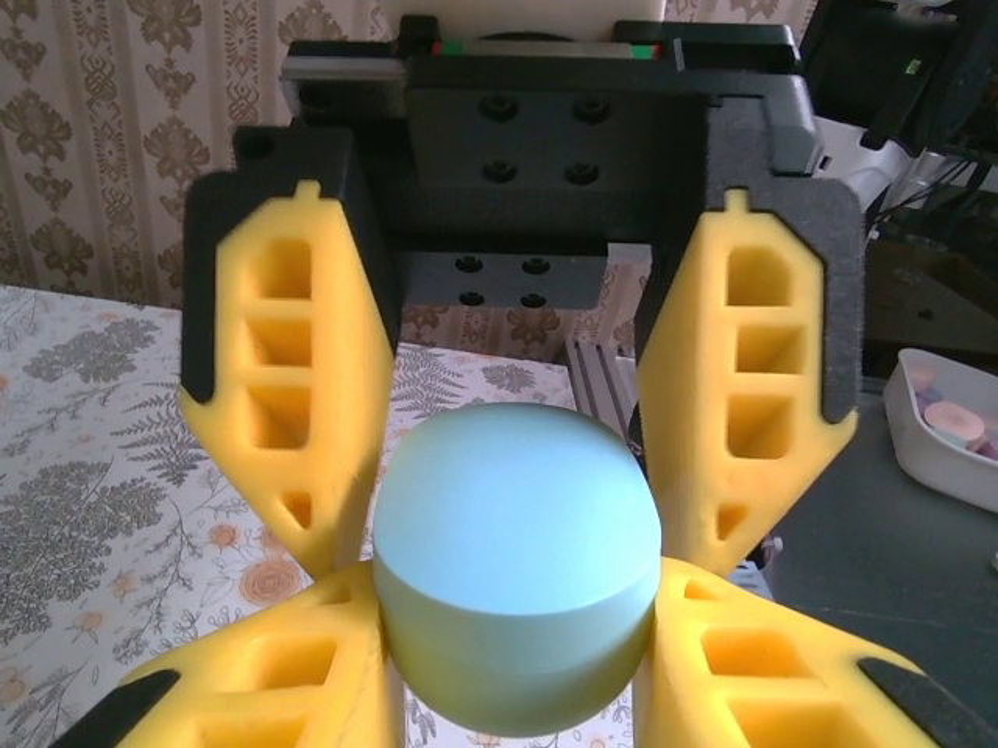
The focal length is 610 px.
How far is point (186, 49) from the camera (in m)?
0.597
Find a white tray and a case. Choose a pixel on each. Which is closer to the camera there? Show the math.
White tray: pixel (944, 429), depth: about 69.3 cm
Case: pixel (515, 532), depth: about 7.5 cm
Depths: 7.5 < 69.3
Closer to the camera: case
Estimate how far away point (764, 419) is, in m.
0.101
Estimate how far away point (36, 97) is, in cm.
61.8
